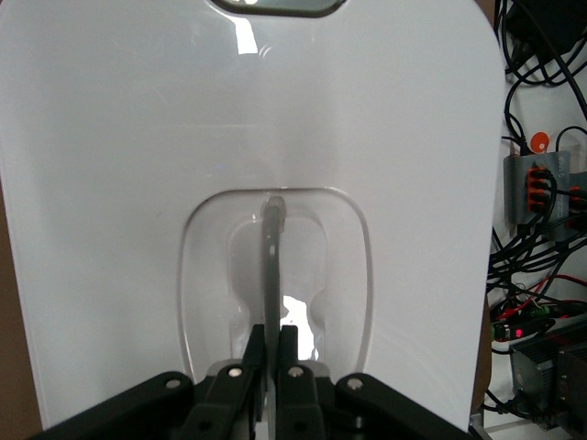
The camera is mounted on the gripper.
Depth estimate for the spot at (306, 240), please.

0.168 m, roughly.

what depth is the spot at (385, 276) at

It's about 0.177 m away.

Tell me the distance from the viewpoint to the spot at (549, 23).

About 0.436 m.

